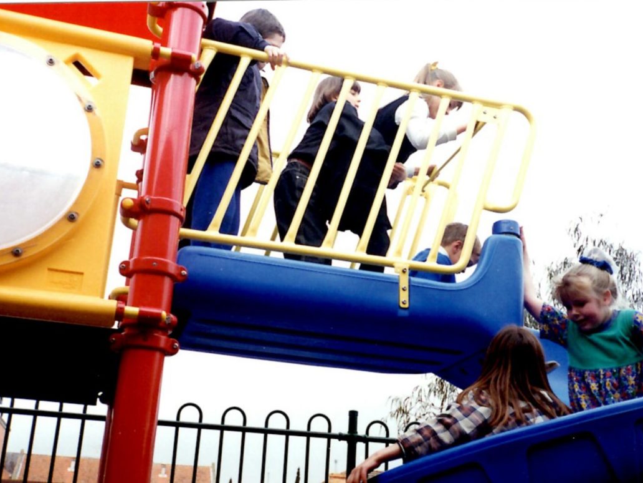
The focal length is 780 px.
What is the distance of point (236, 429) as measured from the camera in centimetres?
416

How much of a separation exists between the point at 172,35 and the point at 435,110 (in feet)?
4.18

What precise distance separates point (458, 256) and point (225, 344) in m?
1.32

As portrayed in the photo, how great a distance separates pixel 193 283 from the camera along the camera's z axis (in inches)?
101

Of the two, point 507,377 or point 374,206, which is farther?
point 374,206

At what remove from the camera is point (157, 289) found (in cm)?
220

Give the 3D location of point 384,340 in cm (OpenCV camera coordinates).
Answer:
(23, 36, 281)

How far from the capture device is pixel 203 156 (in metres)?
2.74

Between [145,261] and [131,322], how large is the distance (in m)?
0.18

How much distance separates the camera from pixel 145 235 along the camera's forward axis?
7.33 ft

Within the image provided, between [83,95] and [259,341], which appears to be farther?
[259,341]

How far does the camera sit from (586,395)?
118 inches

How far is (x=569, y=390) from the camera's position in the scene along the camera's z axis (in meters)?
3.07

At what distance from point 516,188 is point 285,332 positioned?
3.46 feet

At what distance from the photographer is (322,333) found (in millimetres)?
2758

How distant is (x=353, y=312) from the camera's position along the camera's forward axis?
2.70m

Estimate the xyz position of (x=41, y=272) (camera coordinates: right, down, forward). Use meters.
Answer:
(-0.77, 0.08, 2.12)

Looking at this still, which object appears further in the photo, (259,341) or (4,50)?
(259,341)

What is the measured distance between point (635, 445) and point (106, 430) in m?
1.55

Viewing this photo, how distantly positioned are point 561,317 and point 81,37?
2136 mm

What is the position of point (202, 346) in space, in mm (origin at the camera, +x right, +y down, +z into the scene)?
(-467, 411, 3034)
